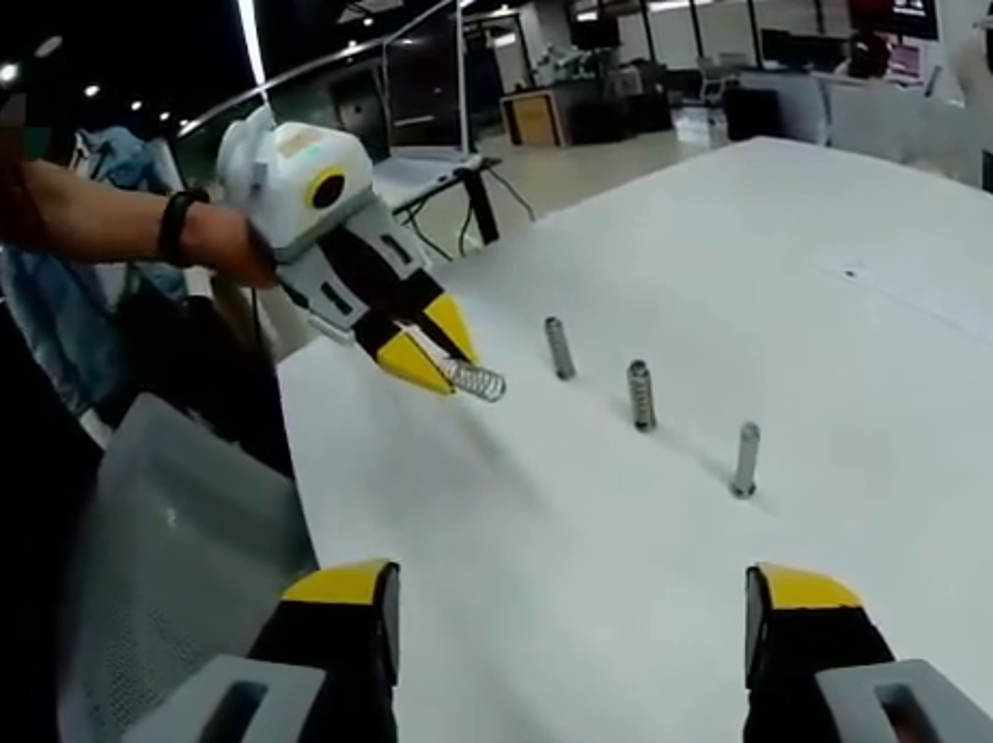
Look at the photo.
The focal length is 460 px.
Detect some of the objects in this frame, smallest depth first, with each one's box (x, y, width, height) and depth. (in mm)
1. metal bolt: [730, 422, 30, 78]; 261 mm
2. black monitor: [760, 28, 87, 43]; 3790 mm
3. black monitor: [571, 17, 49, 33]; 4122 mm
4. white chair: [698, 56, 41, 50]; 4506 mm

